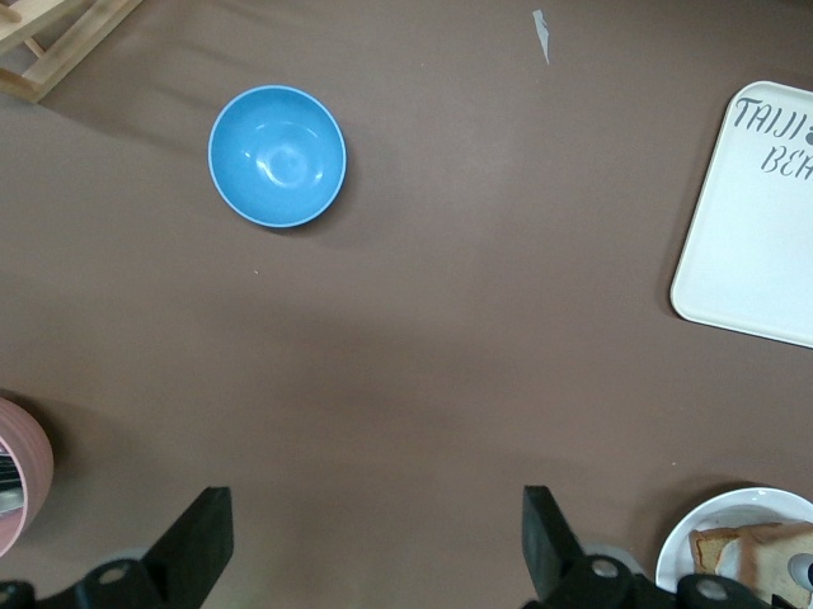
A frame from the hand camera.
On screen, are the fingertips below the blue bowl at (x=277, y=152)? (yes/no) Yes.
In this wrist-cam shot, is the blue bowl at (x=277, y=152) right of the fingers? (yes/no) no
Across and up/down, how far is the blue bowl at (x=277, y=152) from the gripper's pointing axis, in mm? You'd move 130 mm left and 196 mm up.
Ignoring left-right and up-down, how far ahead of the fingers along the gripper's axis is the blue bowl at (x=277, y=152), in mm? Something like 368 mm.
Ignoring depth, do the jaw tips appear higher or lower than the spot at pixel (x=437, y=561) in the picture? In the picture, the jaw tips appear higher than the spot at pixel (x=437, y=561).
